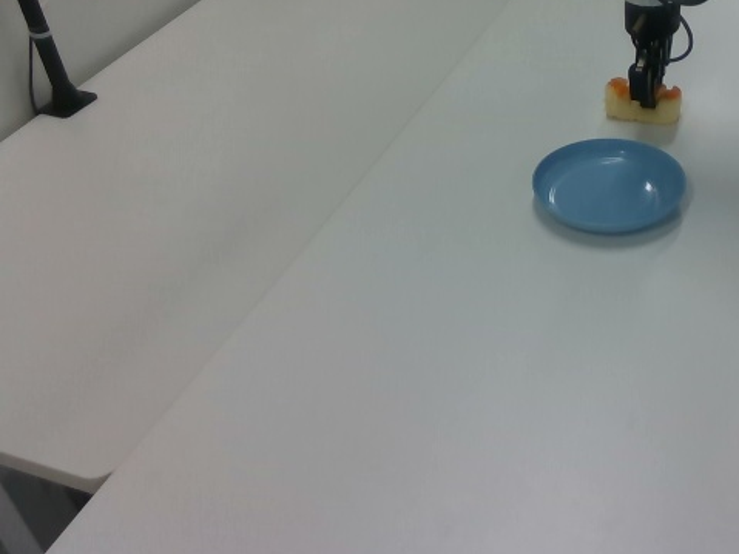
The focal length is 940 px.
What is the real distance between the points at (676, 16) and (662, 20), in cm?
2.5
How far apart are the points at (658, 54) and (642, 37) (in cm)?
4.2
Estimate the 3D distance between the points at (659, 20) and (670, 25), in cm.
2.0
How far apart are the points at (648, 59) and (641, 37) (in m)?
0.033
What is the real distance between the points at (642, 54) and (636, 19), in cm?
5.1
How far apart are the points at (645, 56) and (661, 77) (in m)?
0.093
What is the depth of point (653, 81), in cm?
131.6
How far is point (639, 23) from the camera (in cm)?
125.6
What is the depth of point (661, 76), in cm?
135.9
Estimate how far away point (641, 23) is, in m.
1.254
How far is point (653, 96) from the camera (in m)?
1.339
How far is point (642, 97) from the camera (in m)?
1.340
